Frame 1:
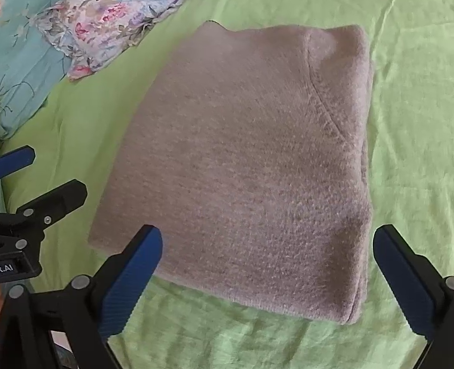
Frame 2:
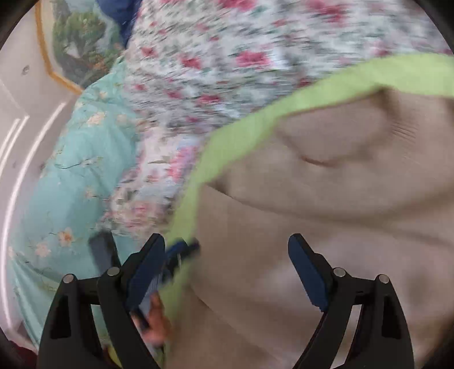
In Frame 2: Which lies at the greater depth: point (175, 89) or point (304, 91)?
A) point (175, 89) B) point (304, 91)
A
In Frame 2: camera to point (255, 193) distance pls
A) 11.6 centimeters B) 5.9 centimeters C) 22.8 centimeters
C
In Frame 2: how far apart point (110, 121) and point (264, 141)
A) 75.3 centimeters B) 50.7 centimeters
B
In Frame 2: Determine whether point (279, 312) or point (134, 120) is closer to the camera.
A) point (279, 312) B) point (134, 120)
A
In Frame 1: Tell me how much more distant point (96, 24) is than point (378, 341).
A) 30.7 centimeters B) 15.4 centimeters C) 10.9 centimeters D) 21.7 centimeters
A
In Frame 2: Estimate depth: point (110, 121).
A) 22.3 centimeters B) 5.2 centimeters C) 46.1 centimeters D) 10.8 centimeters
C
